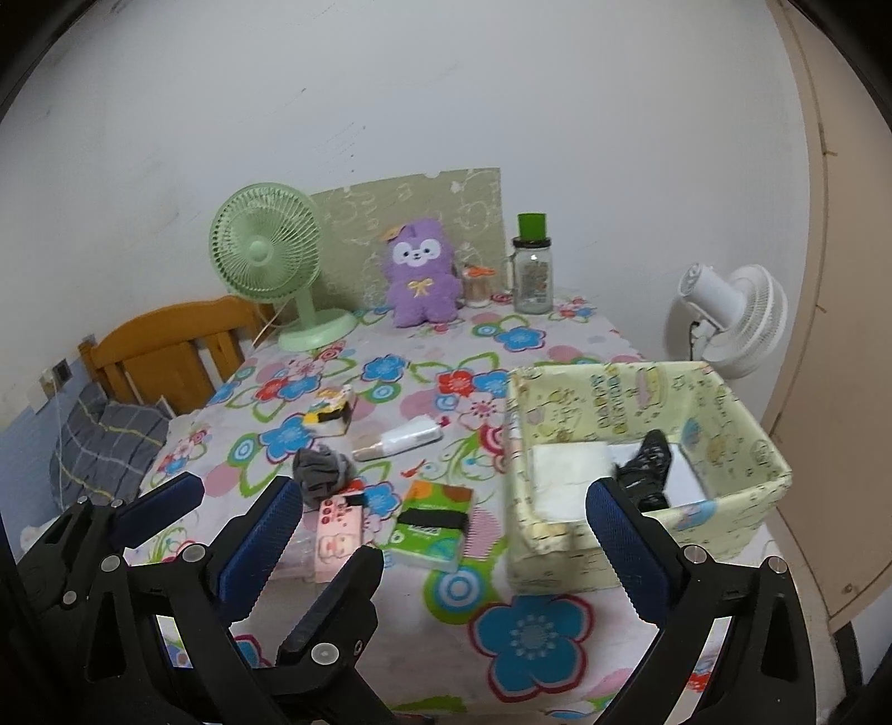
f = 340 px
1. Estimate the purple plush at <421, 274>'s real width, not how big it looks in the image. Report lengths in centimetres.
It's about 13.2 cm across.
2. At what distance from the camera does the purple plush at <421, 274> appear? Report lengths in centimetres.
60.5 cm.
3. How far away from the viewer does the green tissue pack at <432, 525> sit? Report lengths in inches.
Maybe 9.7 in.
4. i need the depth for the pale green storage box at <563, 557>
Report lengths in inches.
Depth: 6.4 in.
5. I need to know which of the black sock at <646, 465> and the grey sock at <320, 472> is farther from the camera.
The grey sock lies farther out.
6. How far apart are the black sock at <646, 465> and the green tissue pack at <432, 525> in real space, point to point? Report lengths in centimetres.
Just about 17.2 cm.
